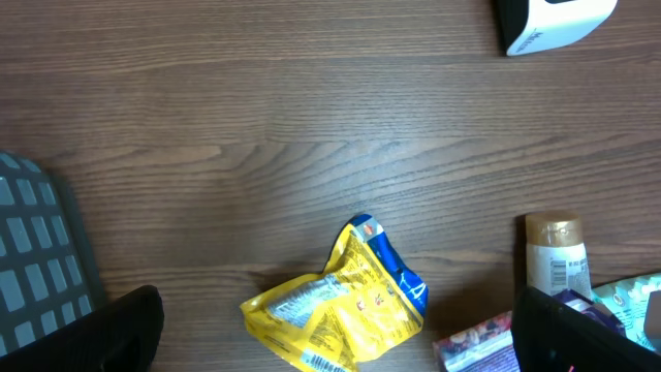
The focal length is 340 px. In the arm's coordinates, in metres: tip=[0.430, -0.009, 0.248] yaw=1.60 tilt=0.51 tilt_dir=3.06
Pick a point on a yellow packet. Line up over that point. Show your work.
Yellow packet: at (341, 314)
Spot straight below the gripper: (314, 231)
Gap right in the picture ≈ 0.027 m
Gap up in the picture ≈ -0.078 m
Picture right, in the arm's axes = (cos(yaw), sin(yaw)) = (cos(1.60), sin(1.60)) = (-0.029, 1.000)
Picture up, in the arm's axes = (-sin(yaw), cos(yaw)) = (-1.000, -0.029)
Move = gap right × picture right + gap up × picture up = 0.027 × (-0.029, 1.000) + (-0.078) × (-1.000, -0.029) = (0.077, 0.029) m
Goal = tip + move = (0.430, -0.009) + (0.077, 0.029) = (0.507, 0.020) m
Distance to move = √(0.077² + 0.029²) = 0.082 m
Lined up before moving (within 0.02 m)? 0.082 ≥ 0.02, so no
